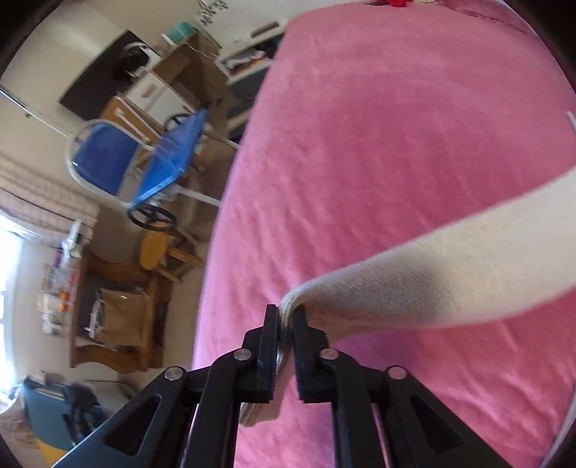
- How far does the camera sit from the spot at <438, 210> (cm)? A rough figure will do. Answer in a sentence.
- Measured from the camera, the spot at <438, 210> is 18 centimeters away.
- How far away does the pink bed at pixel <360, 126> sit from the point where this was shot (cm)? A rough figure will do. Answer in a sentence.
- From the lens, the pink bed at pixel <360, 126> is about 26 centimeters away.
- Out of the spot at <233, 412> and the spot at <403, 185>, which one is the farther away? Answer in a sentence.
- Ranking the spot at <233, 412> and the spot at <403, 185> by depth, the farther comes out as the spot at <403, 185>.
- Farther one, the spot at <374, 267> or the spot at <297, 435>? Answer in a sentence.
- Of the two, the spot at <374, 267> and the spot at <297, 435>, the farther is the spot at <297, 435>.
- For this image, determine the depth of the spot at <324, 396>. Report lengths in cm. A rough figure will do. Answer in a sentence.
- The picture puts the spot at <324, 396> at a depth of 6 centimeters.
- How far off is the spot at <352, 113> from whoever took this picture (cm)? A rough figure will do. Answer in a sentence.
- Judging by eye, the spot at <352, 113> is 28 centimeters from the camera.
